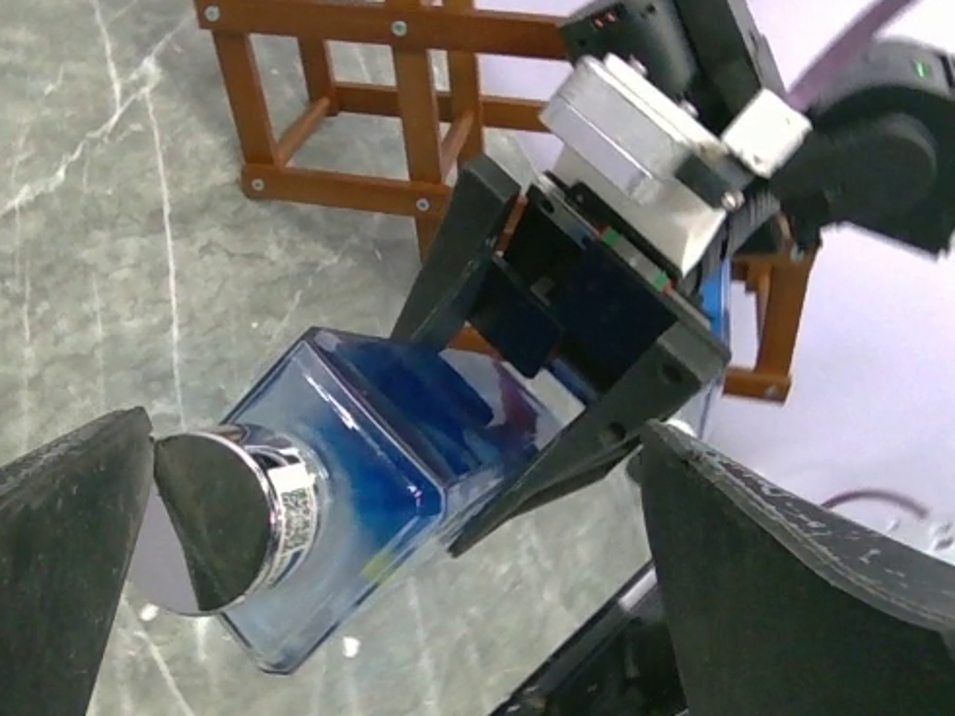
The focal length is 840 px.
Which thirds line would the silver cap at (228, 532) have to cross the centre of the frame to reach: right or left? -> right
After turning the image 90 degrees counterclockwise, is the Blue Dash bottle at (378, 434) above or below the silver cap at (228, 532)? -> above
